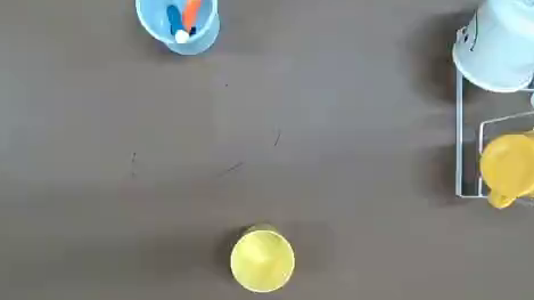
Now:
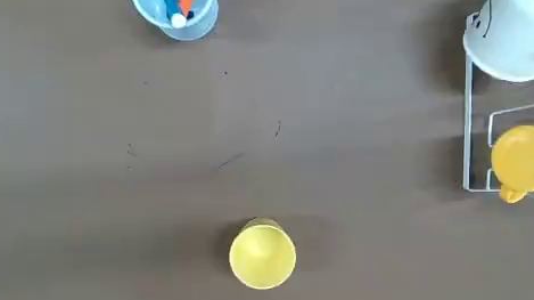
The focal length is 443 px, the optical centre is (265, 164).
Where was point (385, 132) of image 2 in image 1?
[380, 141]
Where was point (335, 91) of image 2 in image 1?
[331, 102]
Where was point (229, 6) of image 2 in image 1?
[231, 22]
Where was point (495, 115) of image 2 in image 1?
[486, 124]
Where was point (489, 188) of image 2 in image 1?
[480, 195]
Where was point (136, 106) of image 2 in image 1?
[141, 117]
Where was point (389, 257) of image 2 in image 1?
[386, 262]
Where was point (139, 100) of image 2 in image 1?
[144, 112]
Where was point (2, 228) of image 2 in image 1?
[12, 235]
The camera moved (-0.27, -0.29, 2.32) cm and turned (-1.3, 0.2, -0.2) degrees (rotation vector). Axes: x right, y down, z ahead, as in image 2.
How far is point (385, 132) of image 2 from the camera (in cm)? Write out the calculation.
In image 1: (380, 141)
Lens distortion: small
With the camera's turn undone = (380, 141) rotated by (1.3, -0.2, 0.2) degrees = (379, 131)
Parallax in x = 379 - 385 = -6 px, too small to triangulate
Depth by eye ~ 57.1 cm
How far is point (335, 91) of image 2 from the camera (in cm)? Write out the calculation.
In image 1: (331, 102)
Lens distortion: small
With the camera's turn undone = (331, 102) rotated by (1.3, -0.2, 0.2) degrees = (330, 92)
Parallax in x = 330 - 335 = -5 px, too small to triangulate
Depth by eye ~ 56.5 cm
